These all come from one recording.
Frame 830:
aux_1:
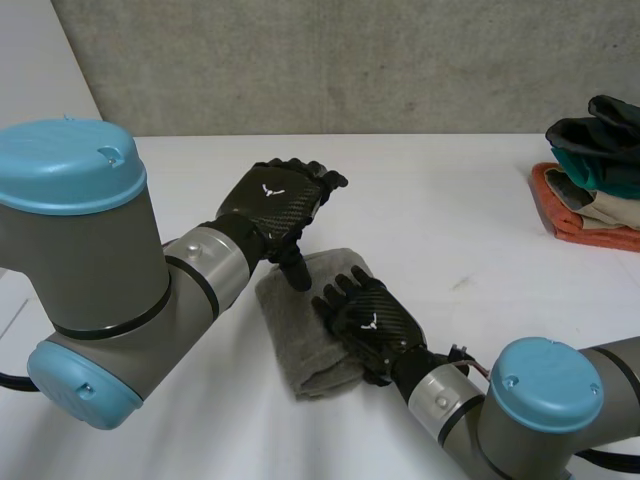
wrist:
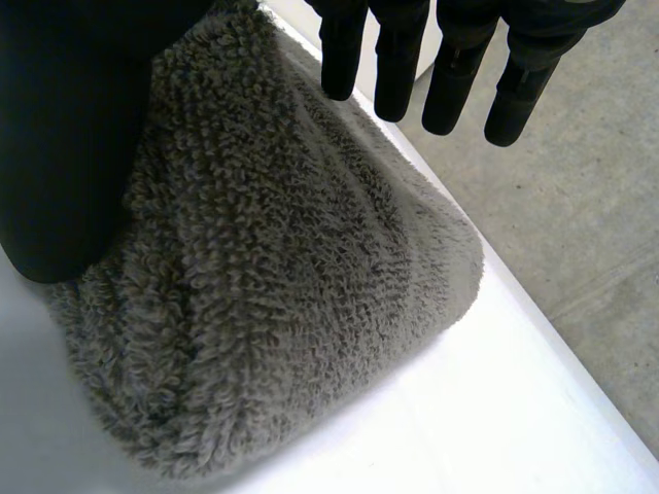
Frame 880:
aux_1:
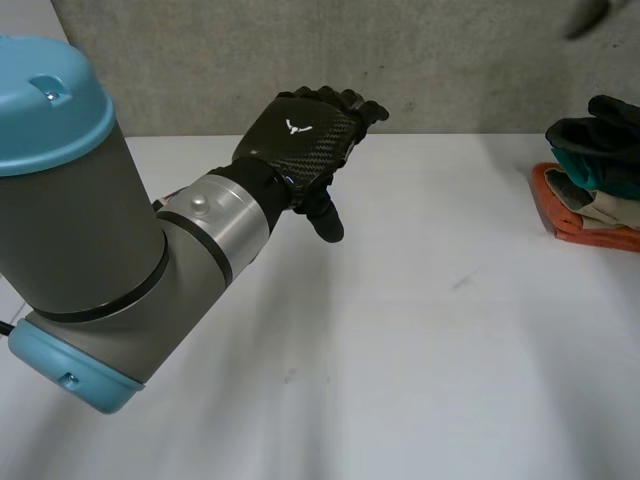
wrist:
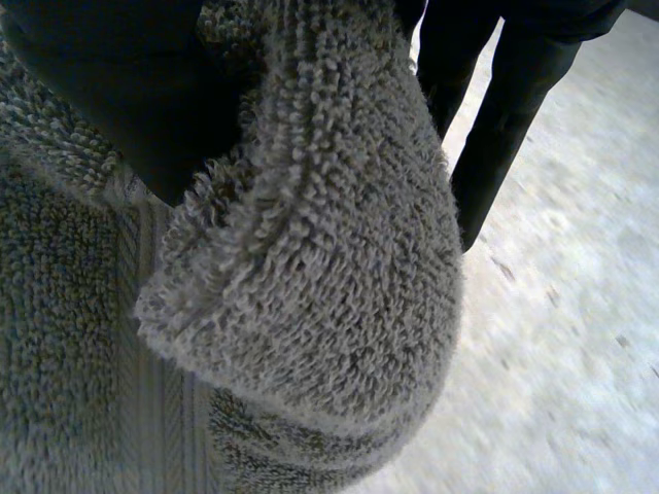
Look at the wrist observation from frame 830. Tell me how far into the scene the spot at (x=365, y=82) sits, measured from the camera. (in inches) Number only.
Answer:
33.5
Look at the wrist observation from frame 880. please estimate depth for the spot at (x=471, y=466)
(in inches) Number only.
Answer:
17.3
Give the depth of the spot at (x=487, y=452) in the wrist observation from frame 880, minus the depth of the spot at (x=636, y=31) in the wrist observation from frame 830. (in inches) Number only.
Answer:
-7.7
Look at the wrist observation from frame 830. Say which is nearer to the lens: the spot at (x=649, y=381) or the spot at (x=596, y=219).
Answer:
spot at (x=649, y=381)
